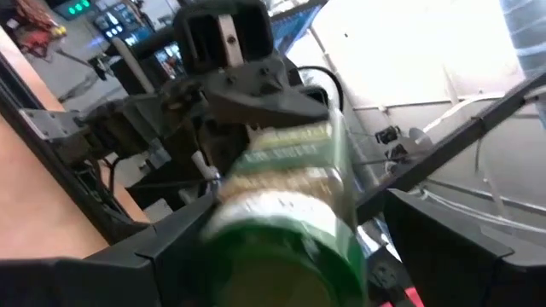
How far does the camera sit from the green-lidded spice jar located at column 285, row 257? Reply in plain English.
About 2.5 inches.
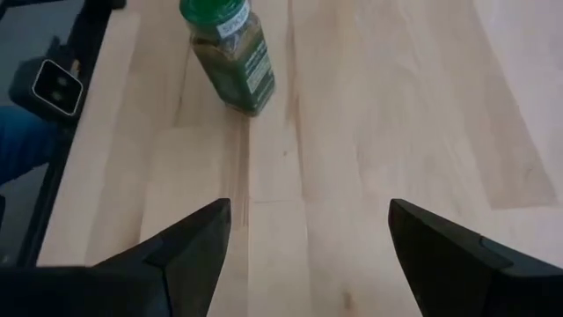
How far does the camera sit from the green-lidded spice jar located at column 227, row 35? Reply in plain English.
About 7.4 inches.
